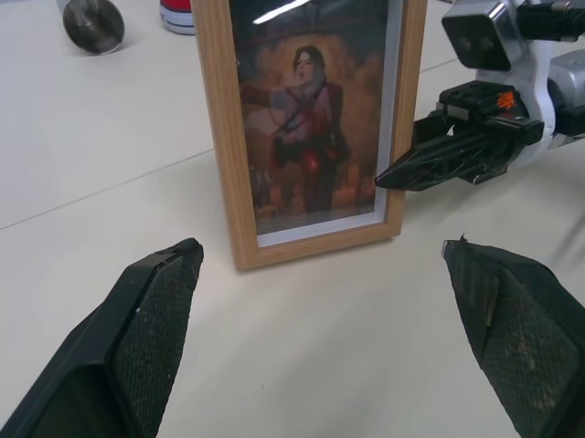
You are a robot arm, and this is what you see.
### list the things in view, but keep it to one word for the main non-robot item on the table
frame

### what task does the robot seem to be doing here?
Looks like robot grippers are reaching in to handle a framed picture on a white table.

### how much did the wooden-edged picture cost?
can't tell from the photo

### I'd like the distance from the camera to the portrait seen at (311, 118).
21.1 cm

